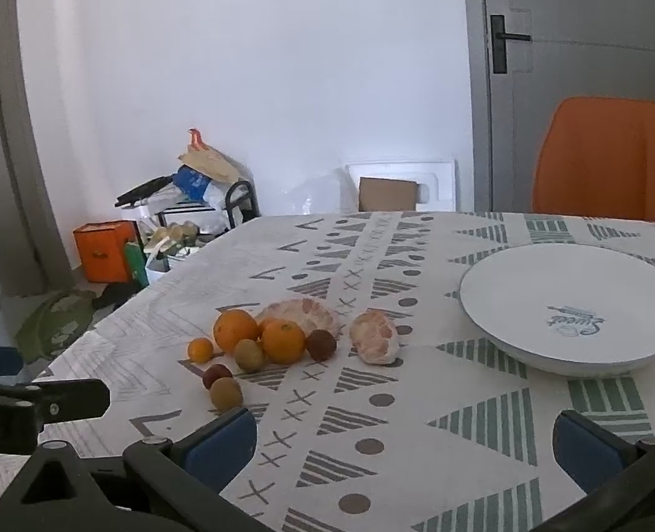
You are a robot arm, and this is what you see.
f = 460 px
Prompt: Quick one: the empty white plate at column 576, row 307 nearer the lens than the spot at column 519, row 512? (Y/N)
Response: N

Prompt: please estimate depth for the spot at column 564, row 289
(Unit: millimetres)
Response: 406 millimetres

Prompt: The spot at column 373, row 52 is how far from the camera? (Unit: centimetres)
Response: 173.2 centimetres

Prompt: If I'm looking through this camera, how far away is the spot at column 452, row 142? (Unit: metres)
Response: 1.771 metres

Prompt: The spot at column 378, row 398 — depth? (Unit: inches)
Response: 13.1 inches

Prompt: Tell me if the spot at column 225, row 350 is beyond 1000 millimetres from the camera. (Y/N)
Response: N

